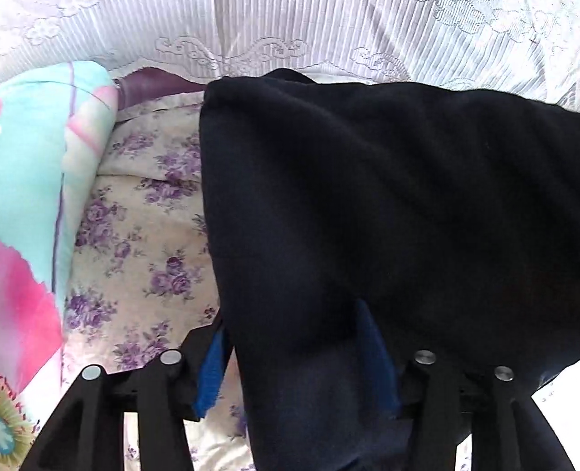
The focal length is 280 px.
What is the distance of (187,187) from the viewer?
0.883 ft

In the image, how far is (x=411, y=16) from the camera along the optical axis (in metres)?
0.190

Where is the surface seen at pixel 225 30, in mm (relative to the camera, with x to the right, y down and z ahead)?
(-69, -214, 228)

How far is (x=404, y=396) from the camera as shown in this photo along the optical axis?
0.063m

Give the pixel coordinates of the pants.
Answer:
(413,219)

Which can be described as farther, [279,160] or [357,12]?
[357,12]

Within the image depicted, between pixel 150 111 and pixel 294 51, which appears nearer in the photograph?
pixel 294 51

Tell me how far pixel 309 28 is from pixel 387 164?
0.194 meters

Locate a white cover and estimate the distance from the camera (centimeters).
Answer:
(299, 5), 20.1 centimeters

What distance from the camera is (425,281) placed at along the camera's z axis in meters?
0.128

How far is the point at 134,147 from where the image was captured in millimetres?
277

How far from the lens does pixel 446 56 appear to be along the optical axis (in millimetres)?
218

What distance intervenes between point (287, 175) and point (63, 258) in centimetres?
22.8

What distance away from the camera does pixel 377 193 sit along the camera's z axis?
13.5 cm

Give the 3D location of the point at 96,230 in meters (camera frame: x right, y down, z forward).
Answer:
(-0.207, -0.005, 0.246)

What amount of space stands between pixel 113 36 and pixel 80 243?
9.12 inches

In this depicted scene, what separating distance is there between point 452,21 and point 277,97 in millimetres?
225

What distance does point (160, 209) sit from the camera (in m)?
0.263

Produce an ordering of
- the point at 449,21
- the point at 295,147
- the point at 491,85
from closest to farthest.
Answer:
1. the point at 295,147
2. the point at 449,21
3. the point at 491,85
